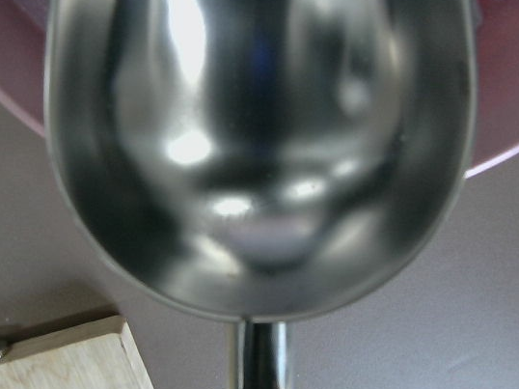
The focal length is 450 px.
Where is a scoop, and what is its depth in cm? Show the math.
Position in the image: (259, 110)
Edge pixels: (58, 178), (461, 178)
Size in the image = 461 - 58 = 403 px
Actual size ~ 9.4 cm
Distance from the camera = focal length * actual size / size in the image = 450 * 9.4 / 403 = 10.5 cm
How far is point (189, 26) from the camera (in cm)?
10.9
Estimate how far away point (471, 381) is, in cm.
26.4
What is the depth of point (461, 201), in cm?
22.9
